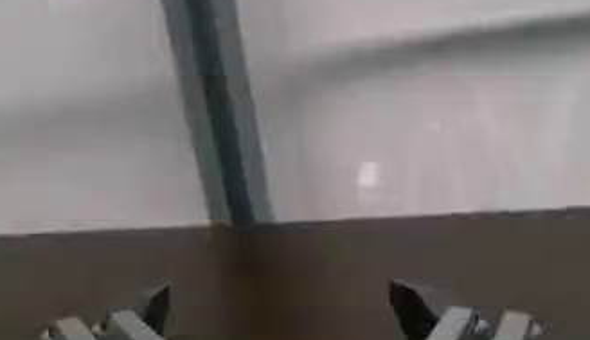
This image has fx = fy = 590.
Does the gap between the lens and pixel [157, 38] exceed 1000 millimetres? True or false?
False
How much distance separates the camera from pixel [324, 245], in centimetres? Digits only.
58.2
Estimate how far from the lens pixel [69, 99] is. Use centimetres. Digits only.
82.7
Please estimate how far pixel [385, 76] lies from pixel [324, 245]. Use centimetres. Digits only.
26.2
